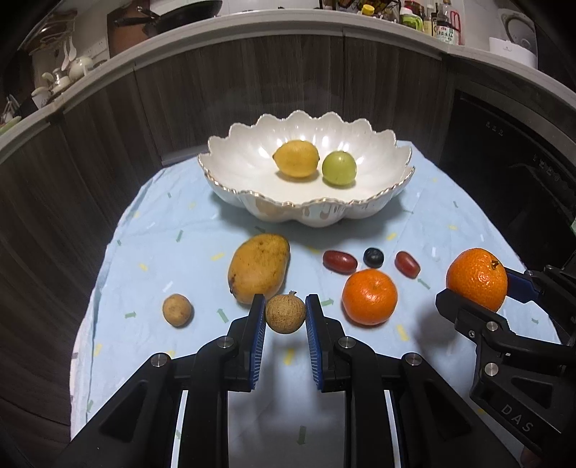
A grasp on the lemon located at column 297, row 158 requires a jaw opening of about 6.0 cm.
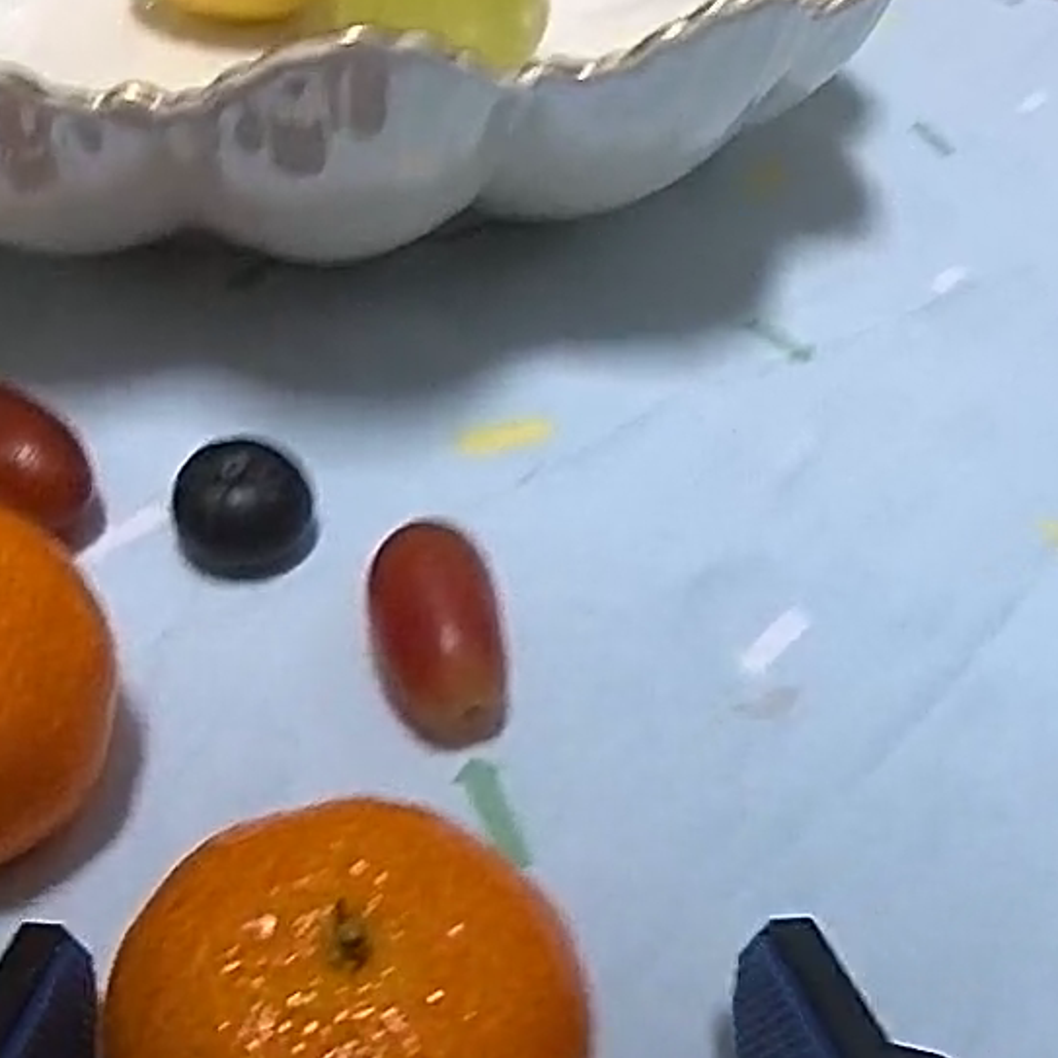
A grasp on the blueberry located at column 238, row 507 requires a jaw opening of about 2.0 cm.
